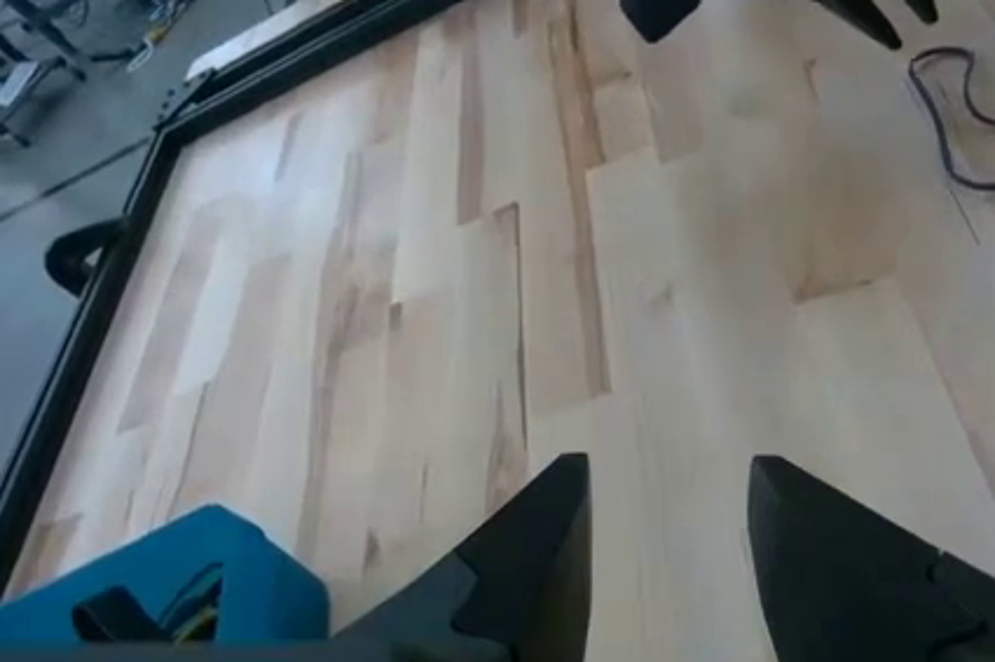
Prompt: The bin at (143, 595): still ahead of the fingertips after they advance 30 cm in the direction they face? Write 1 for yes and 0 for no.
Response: 0

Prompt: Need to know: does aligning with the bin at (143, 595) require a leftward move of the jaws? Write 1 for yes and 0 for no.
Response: 1

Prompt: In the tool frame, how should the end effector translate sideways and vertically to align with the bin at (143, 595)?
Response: left: 22.1 cm / down: 16.4 cm

